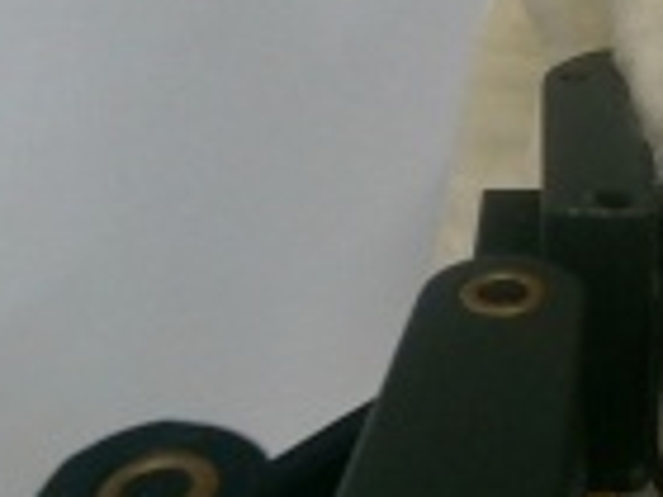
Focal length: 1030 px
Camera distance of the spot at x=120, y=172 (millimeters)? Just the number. 204
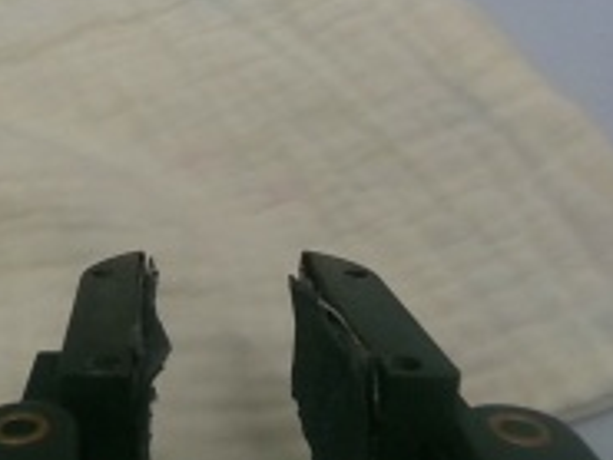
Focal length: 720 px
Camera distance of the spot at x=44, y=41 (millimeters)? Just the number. 206
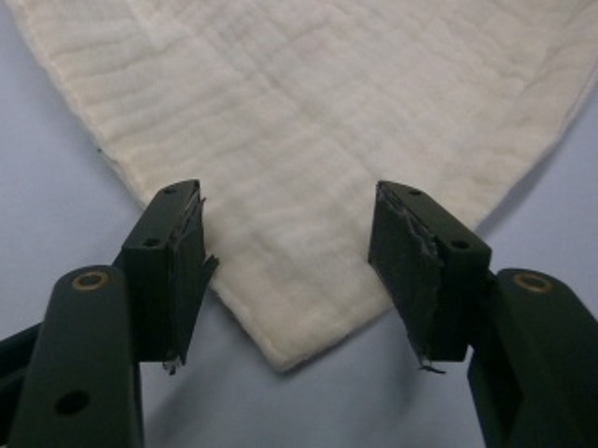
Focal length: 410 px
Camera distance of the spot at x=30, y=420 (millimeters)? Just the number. 43
